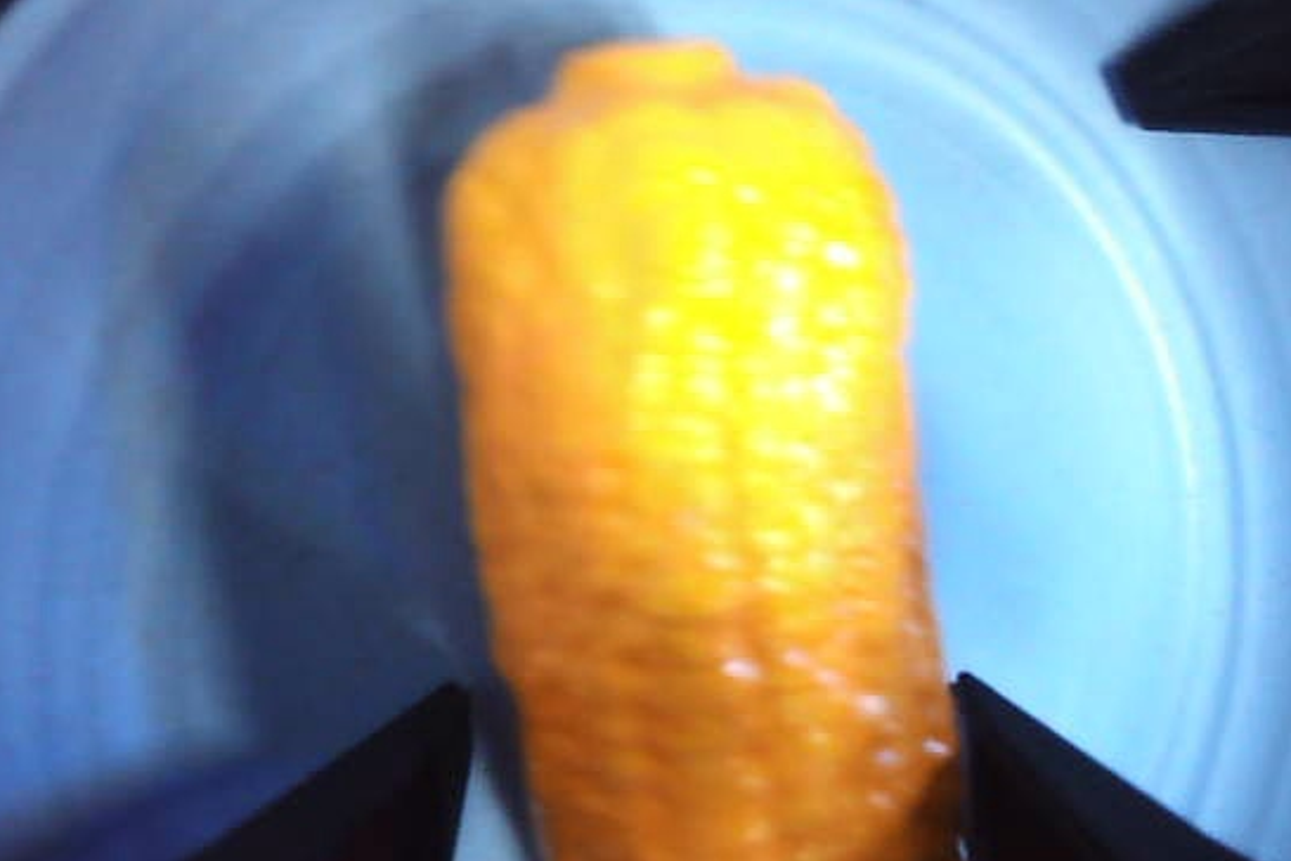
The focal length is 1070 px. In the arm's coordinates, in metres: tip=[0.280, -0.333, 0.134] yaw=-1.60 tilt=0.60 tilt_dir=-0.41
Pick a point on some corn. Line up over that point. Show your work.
Corn: at (677, 254)
Going straight down, the gripper lands at: (721, 708)
Error right in the picture ≈ -0.012 m
Error up in the picture ≈ 0.041 m
Picture right, in the arm's axes = (cos(yaw), sin(yaw)) = (cos(-1.60), sin(-1.60)) = (-0.029, -1.000)
Picture up, in the arm's axes = (-sin(yaw), cos(yaw)) = (1.000, -0.029)
Move = error right · picture right + error up · picture up = -0.012 · (-0.029, -1.000) + 0.041 · (1.000, -0.029) = (0.041, 0.011) m
New position = tip + move = (0.280, -0.333) + (0.041, 0.011) = (0.321, -0.322) m
Length of the move = √(0.041² + 0.011²) = 0.042 m
Lined up already (within 0.02 m)? 0.042 ≥ 0.02, so no
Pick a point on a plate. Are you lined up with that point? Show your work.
Plate: at (209, 578)
Going straight down, the gripper lands at: (721, 708)
Error right in the picture ≈ -0.055 m
Error up in the picture ≈ 0.014 m
Picture right, in the arm's axes = (cos(yaw), sin(yaw)) = (cos(-1.60), sin(-1.60)) = (-0.029, -1.000)
Picture up, in the arm's axes = (-sin(yaw), cos(yaw)) = (1.000, -0.029)
Move = error right · picture right + error up · picture up = -0.055 · (-0.029, -1.000) + 0.014 · (1.000, -0.029) = (0.016, 0.055) m
New position = tip + move = (0.280, -0.333) + (0.016, 0.055) = (0.296, -0.278) m
Length of the move = √(0.016² + 0.055²) = 0.057 m
Lined up (within 0.02 m)? 0.057 ≥ 0.02, so no
